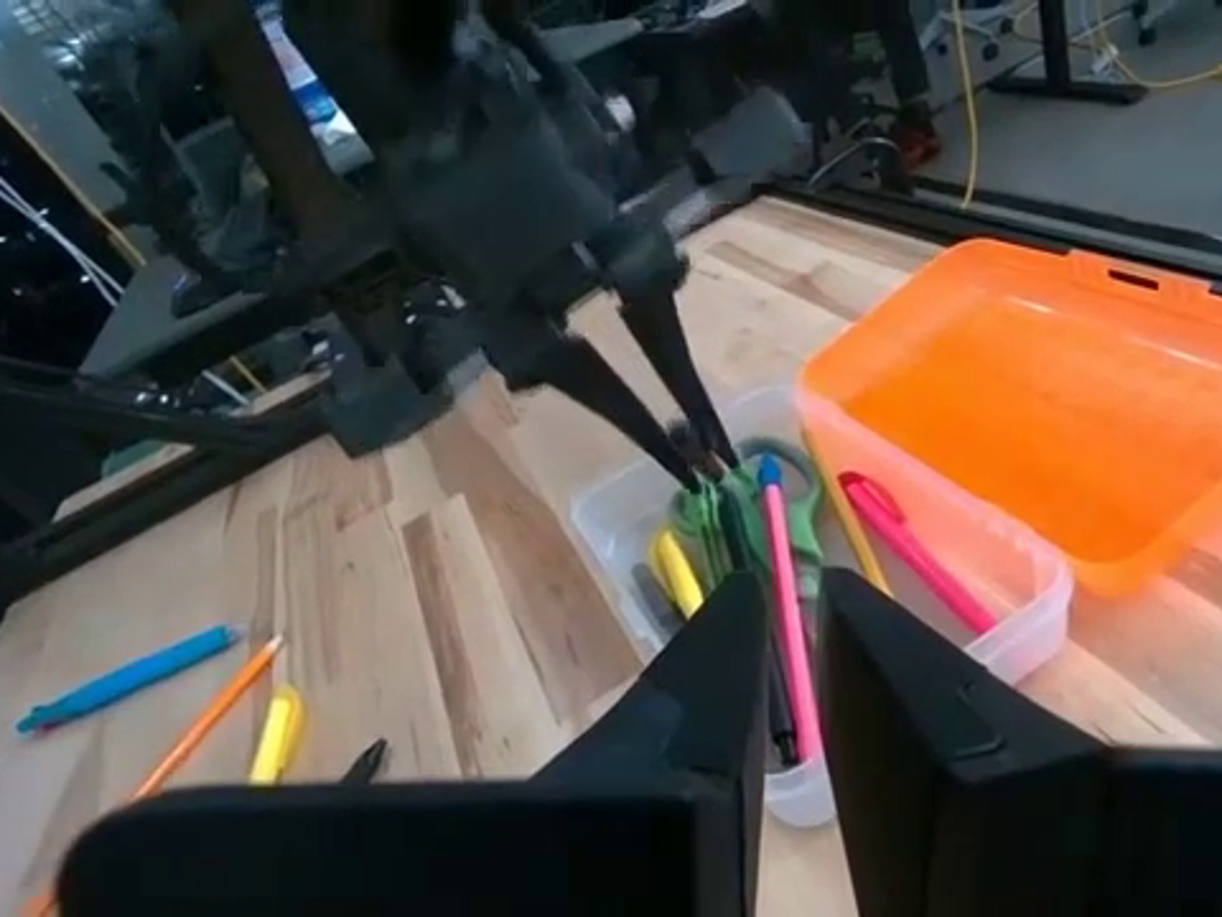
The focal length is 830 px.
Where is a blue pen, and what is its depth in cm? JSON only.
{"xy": [176, 658], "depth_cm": 48.2}
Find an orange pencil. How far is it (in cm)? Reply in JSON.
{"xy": [176, 755], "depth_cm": 41.7}
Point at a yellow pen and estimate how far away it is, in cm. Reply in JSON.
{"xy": [670, 564], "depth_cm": 37.6}
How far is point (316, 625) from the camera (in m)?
0.472
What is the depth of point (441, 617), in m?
0.436
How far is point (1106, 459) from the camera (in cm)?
34.0
